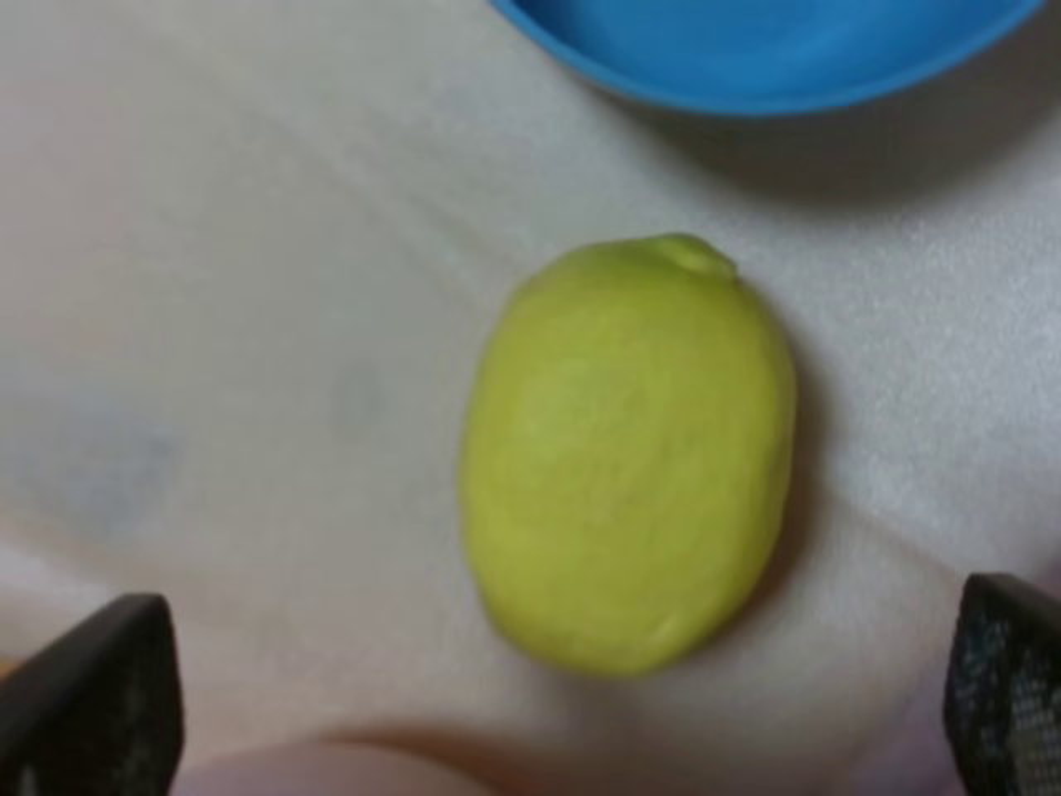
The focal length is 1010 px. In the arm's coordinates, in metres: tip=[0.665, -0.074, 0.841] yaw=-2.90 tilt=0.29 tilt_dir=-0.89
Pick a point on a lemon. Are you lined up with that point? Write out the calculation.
Lemon: at (627, 451)
Spot straight below the gripper: (572, 557)
Offset right in the picture ≈ 0.008 m
Offset up in the picture ≈ 0.017 m
Picture right, in the arm's axes = (cos(yaw), sin(yaw)) = (cos(-2.90), sin(-2.90)) = (-0.971, -0.239)
Picture up, in the arm's axes = (-sin(yaw), cos(yaw)) = (0.239, -0.971)
Move = offset right · picture right + offset up · picture up = 0.008 · (-0.971, -0.239) + 0.017 · (0.239, -0.971) = (-0.004, -0.018) m
Goal = tip + move = (0.665, -0.074) + (-0.004, -0.018) = (0.661, -0.092) m
Length of the move = √((-0.004)² + (-0.018)²) = 0.018 m
Lined up (within 0.02 m)? 0.018 < 0.02, so yes
